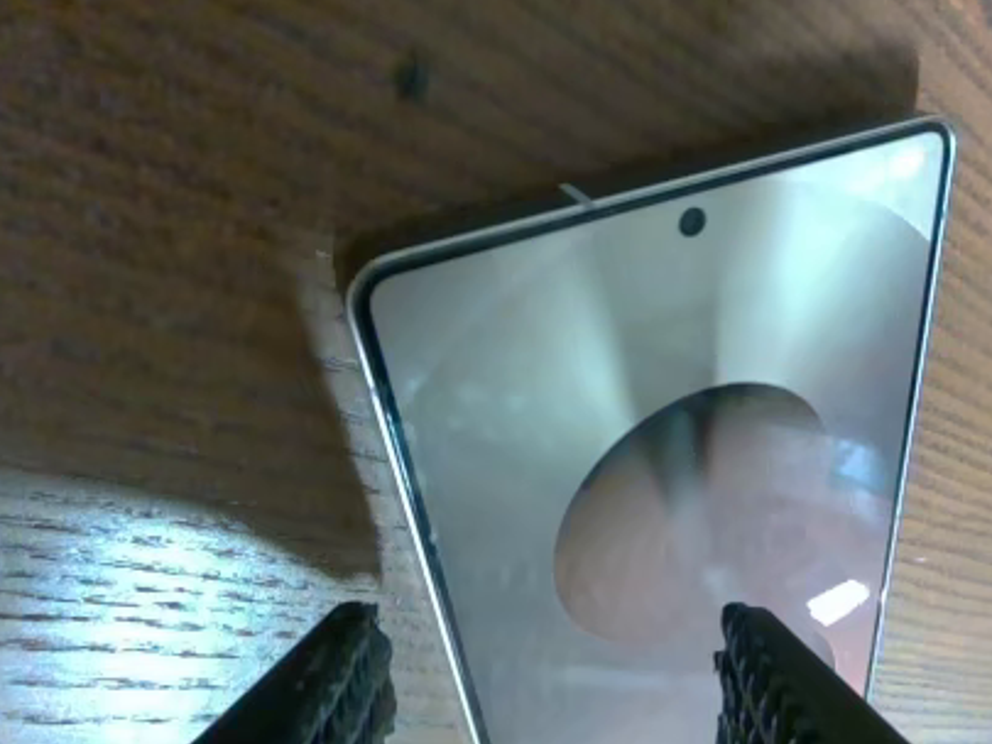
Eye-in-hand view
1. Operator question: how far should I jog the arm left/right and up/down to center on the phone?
right: 0.9 cm, then up: 3.2 cm
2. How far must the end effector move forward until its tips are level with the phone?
about 1.7 cm
